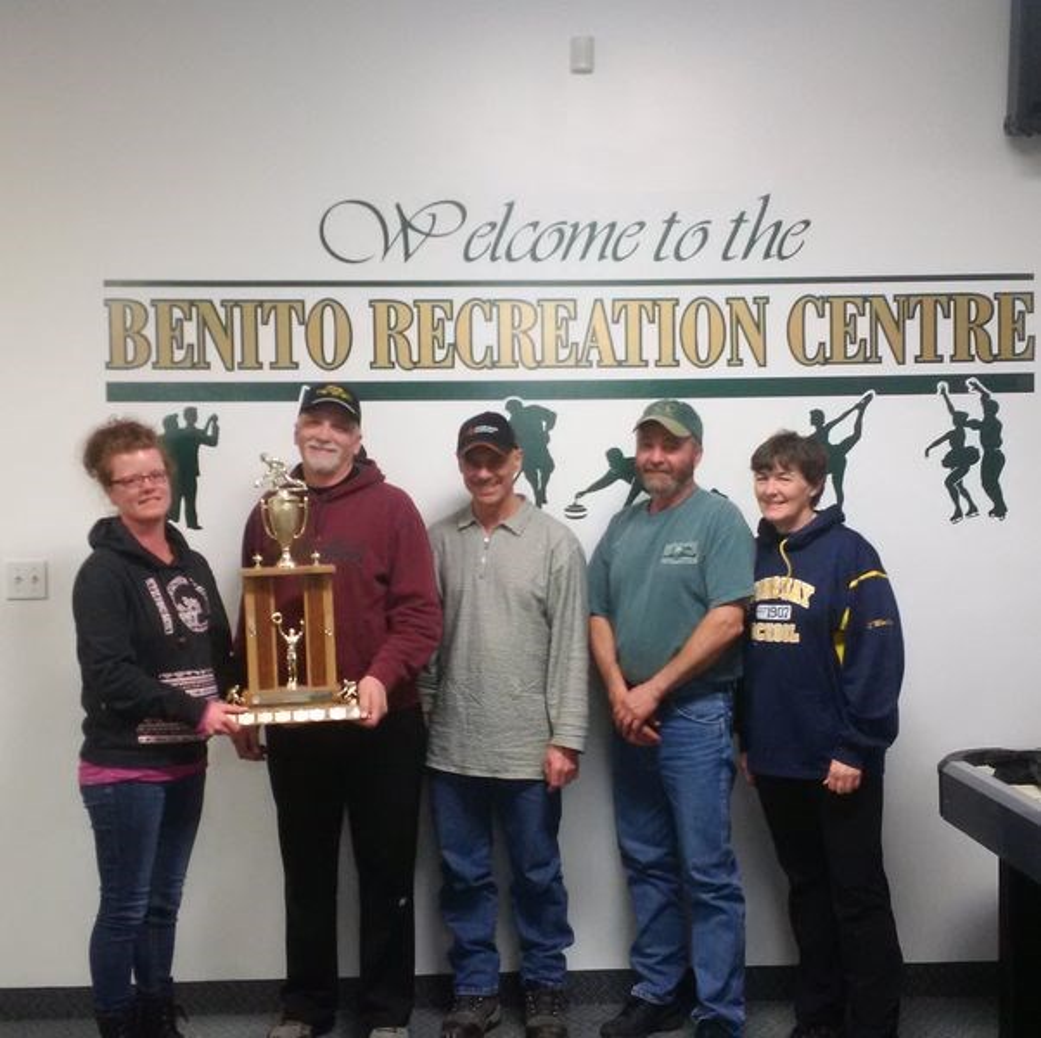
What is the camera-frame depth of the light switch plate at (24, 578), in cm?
300.4
